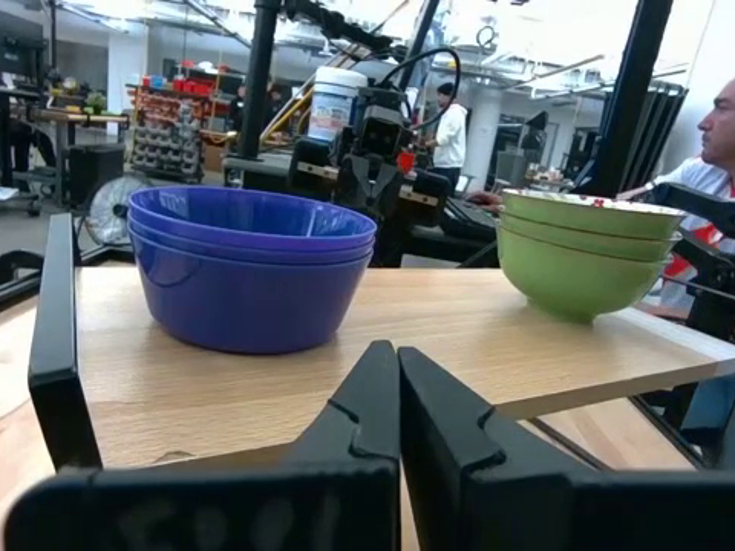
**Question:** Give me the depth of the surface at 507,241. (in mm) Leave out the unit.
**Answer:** 400

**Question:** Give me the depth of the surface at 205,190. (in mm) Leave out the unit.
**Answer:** 274

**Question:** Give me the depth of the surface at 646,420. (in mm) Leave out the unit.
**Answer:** 563

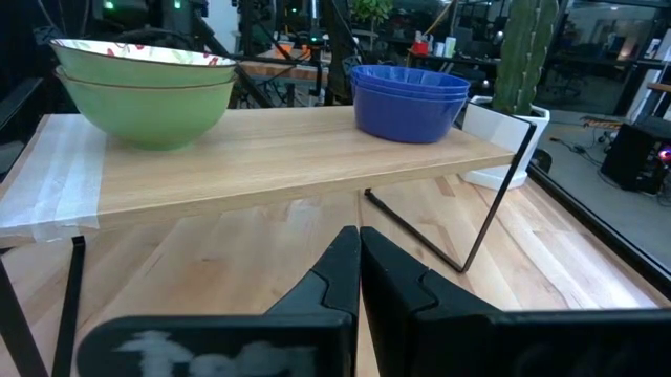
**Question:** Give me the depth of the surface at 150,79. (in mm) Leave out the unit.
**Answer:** 212

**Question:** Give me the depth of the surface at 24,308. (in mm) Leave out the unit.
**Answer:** 288

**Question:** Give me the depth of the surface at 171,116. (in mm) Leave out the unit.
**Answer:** 233

